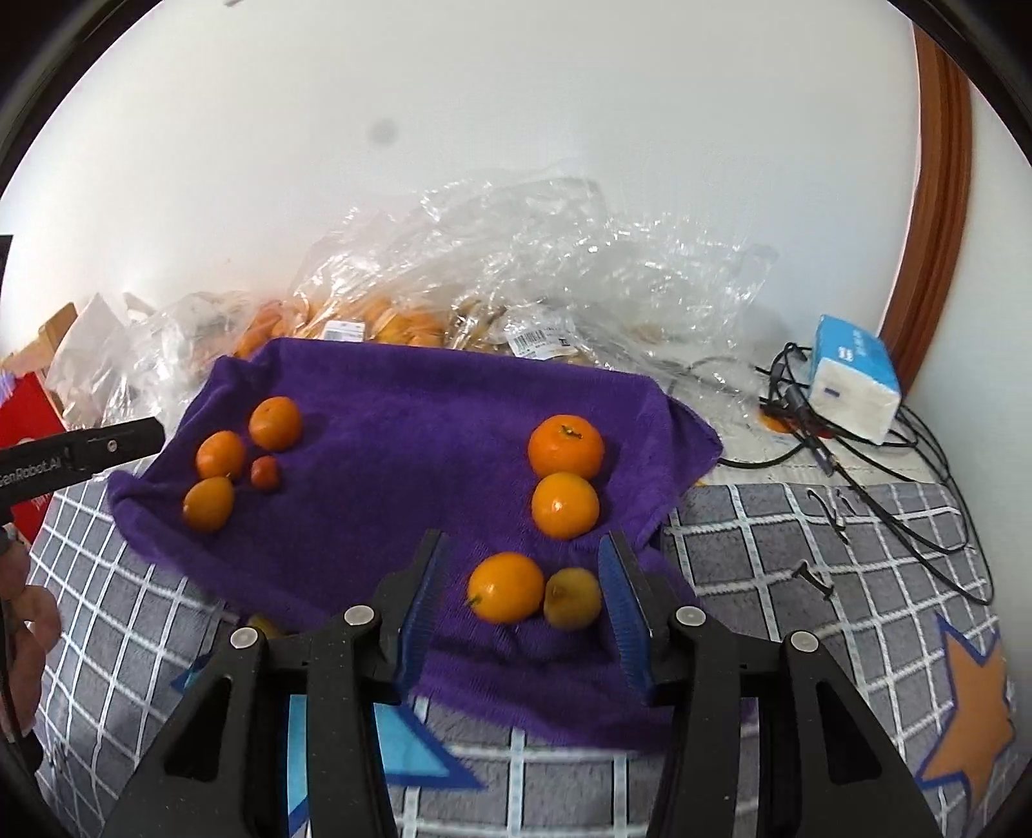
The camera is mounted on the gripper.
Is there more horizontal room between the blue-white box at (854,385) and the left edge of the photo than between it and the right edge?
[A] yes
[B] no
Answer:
A
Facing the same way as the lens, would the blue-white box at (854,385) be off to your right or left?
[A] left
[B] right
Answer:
B
